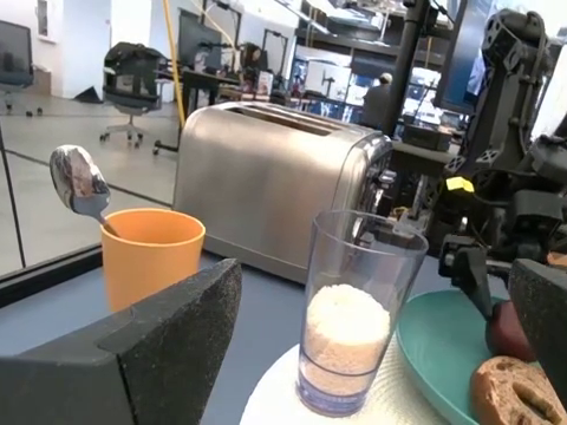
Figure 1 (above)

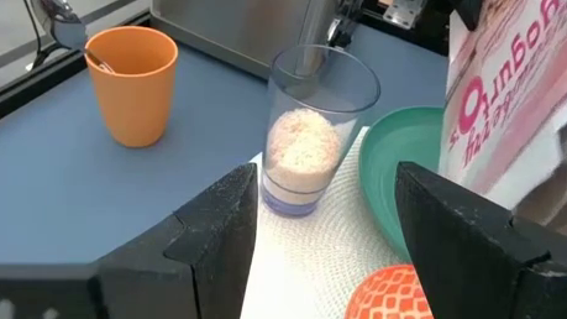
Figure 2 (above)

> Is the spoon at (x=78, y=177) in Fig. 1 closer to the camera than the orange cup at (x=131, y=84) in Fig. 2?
yes
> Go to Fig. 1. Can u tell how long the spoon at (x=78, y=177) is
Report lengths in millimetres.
67 mm
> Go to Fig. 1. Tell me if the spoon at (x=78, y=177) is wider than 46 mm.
no
